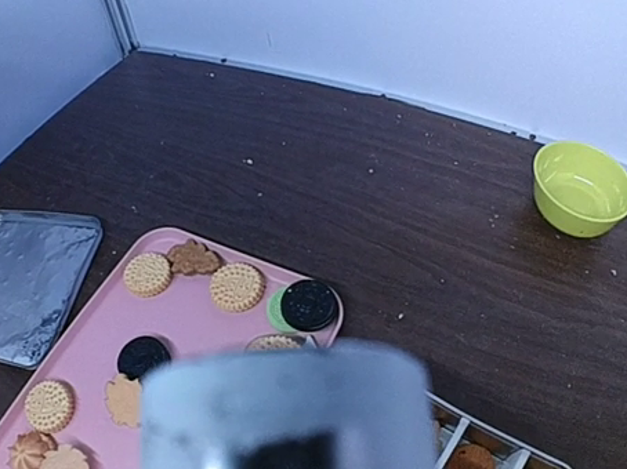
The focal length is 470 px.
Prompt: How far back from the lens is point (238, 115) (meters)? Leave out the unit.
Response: 0.589

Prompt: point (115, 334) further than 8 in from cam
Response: yep

